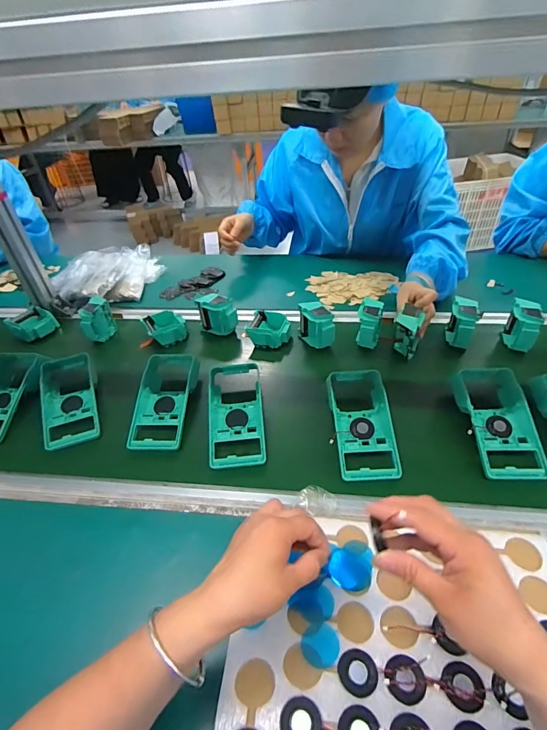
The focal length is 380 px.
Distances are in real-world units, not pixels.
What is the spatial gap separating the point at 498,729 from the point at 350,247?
95.1 cm

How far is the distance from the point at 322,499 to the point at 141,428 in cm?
30.4

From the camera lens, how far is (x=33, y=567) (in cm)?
48.6

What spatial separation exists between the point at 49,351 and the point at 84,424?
0.333 meters

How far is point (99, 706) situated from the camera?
26.2 cm

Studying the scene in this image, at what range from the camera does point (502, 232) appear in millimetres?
1052

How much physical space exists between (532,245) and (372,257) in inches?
15.64

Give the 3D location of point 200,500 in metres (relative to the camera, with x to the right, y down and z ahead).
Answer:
(-0.096, 0.180, 0.505)

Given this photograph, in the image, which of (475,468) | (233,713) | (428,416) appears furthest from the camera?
(428,416)

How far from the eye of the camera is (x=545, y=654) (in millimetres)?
230

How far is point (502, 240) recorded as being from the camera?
103.7 centimetres

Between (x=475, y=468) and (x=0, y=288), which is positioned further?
(x=0, y=288)

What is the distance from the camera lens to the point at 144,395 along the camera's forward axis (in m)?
0.633

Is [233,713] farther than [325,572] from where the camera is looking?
No

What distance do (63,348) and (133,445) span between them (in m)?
0.442

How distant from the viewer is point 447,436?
0.567 m

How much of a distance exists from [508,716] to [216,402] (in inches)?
18.53

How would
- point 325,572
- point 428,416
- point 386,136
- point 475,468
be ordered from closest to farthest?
point 325,572
point 475,468
point 428,416
point 386,136

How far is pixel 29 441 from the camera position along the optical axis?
2.073 feet

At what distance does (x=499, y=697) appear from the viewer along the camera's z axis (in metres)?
0.317

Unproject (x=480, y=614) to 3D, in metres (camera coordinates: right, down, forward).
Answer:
(0.130, 0.157, 0.238)

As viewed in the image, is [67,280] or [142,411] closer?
[142,411]

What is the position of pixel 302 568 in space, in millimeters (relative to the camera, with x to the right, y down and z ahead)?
(24, 166, 311)
